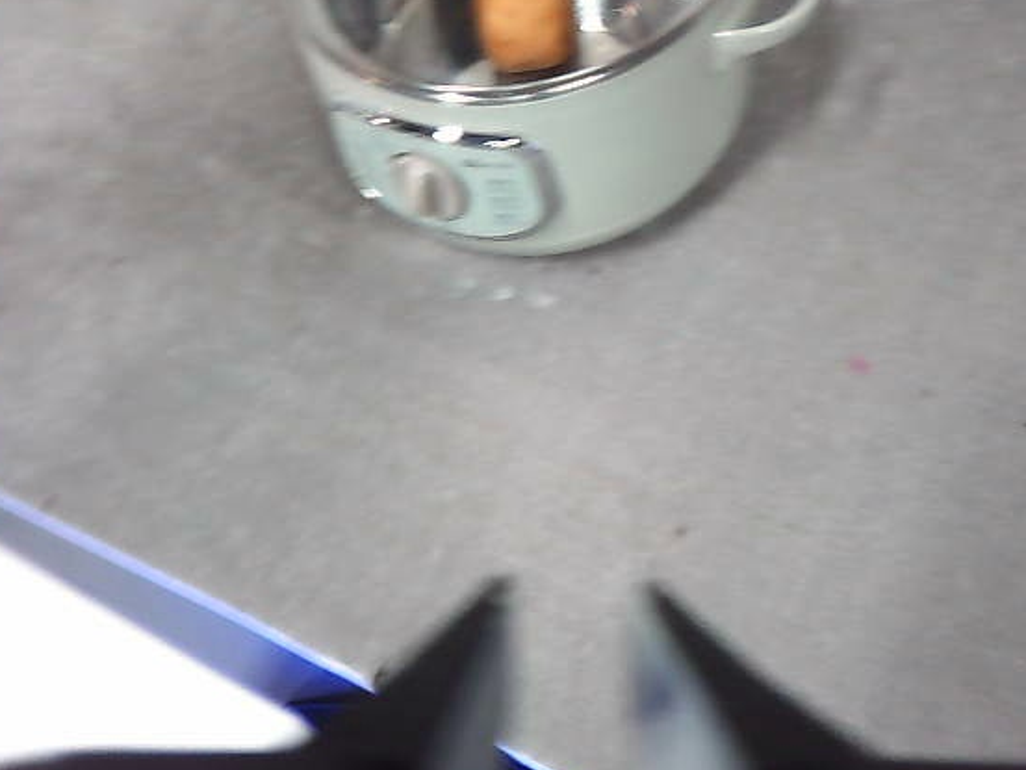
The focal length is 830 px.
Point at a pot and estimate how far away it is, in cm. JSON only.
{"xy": [533, 145], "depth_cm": 38.8}
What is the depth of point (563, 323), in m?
0.47
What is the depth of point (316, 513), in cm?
44.4
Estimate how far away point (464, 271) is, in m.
0.49
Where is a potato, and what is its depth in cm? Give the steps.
Pixel: (522, 23)
Edge pixels: (477, 34), (576, 34)
Size in the image = 576 - 477 = 99 px
True size ≈ 5.3 cm
Distance = focal length · true size / size in the image = 830 · 5.3 / 99 = 44.4 cm
